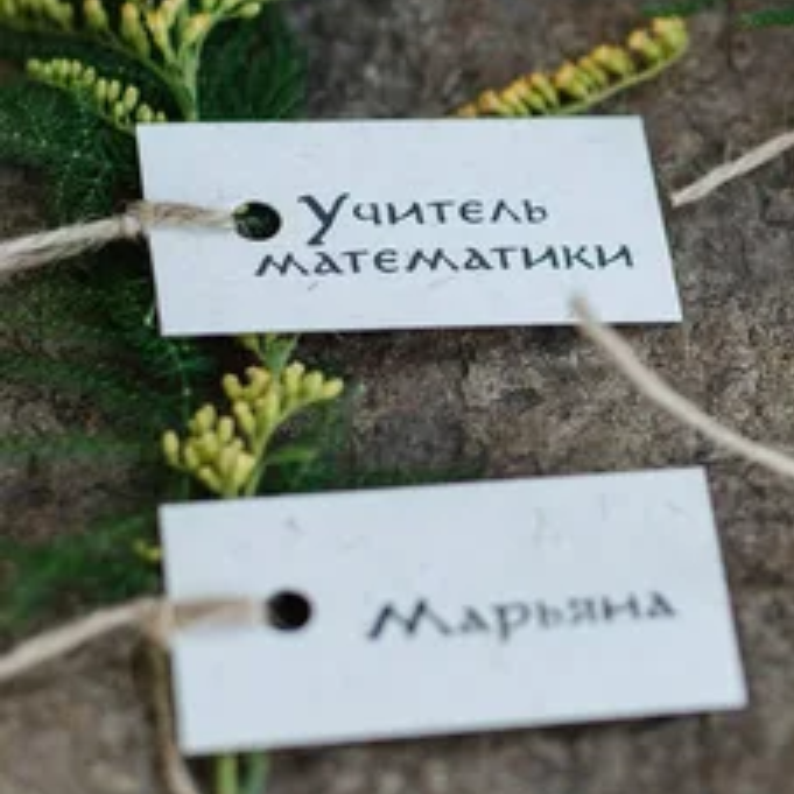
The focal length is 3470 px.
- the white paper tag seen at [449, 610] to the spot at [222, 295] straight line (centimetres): 5.3
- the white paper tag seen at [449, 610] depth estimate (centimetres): 41.7
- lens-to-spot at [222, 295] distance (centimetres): 44.0
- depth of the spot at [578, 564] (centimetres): 42.3
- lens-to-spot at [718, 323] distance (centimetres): 45.7
